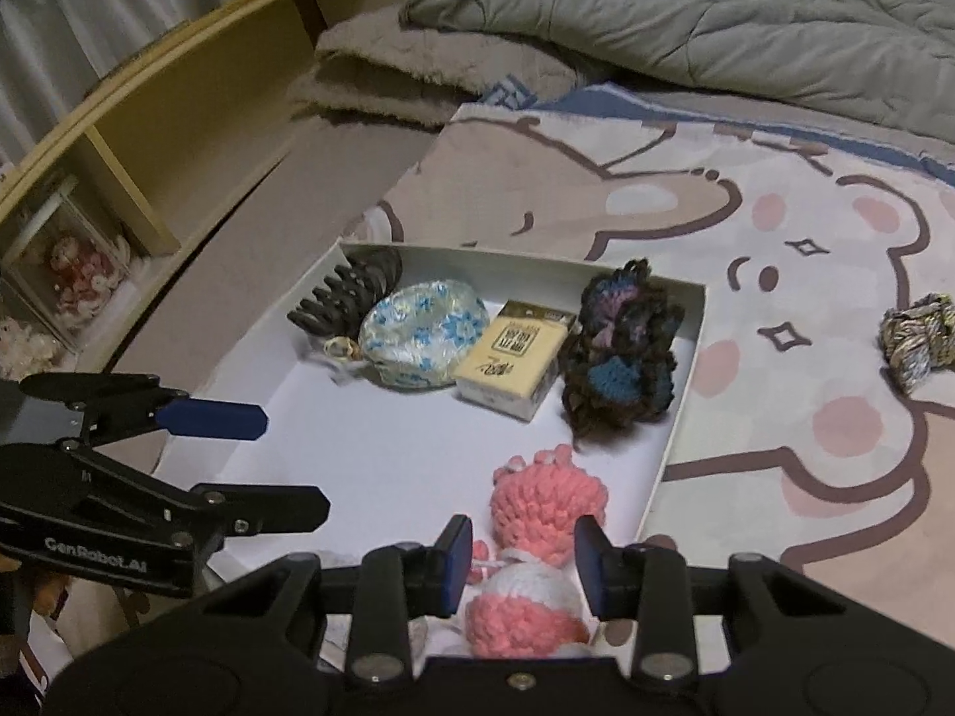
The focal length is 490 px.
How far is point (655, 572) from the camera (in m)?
0.085
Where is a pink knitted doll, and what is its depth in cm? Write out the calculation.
Location: (549, 501)
Opposite edges: (498, 549), (583, 469)
Apparent size = √((583 - 498)² + (549 - 469)²) = 117 px
True size ≈ 5.6 cm
Depth = focal length · true size / apparent size = 490 · 5.6 / 117 = 23.5 cm
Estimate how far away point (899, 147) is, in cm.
39.3
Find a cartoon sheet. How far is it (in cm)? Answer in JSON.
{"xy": [846, 316], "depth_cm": 29.0}
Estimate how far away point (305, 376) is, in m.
0.379
